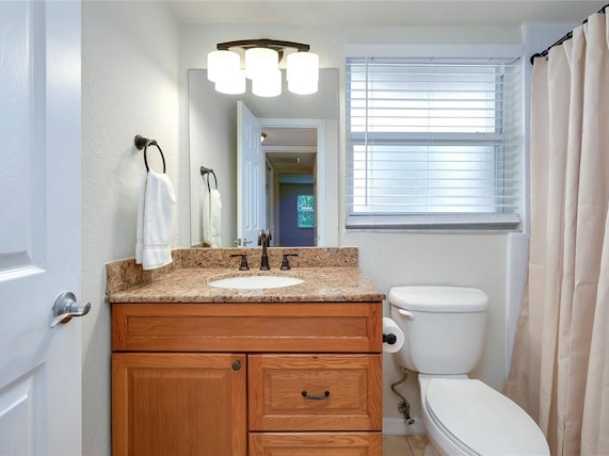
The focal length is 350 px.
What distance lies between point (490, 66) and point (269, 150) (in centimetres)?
121

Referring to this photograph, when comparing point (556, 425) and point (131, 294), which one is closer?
point (131, 294)

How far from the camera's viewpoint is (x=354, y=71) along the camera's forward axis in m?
1.77

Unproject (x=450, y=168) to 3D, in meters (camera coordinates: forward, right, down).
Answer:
(1.79, 0.75, -0.31)

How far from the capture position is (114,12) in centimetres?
118

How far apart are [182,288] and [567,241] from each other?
148 centimetres

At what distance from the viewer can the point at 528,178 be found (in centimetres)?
172

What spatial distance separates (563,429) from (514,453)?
477mm

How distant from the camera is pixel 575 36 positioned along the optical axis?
1363mm

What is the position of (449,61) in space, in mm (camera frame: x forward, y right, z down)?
(1764, 739, -849)

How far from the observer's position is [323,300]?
115 centimetres

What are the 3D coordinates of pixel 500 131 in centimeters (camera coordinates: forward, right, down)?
(180, 102, -50)

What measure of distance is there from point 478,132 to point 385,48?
0.64 metres

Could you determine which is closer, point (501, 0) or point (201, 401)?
point (201, 401)

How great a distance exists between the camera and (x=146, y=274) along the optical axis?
1.40 m

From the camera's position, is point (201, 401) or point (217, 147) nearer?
point (201, 401)

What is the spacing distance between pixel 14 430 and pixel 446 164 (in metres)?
1.84

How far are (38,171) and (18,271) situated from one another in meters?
0.19

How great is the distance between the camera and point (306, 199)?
69.8 inches

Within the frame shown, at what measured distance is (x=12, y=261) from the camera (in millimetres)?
610

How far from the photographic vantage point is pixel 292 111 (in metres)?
1.76
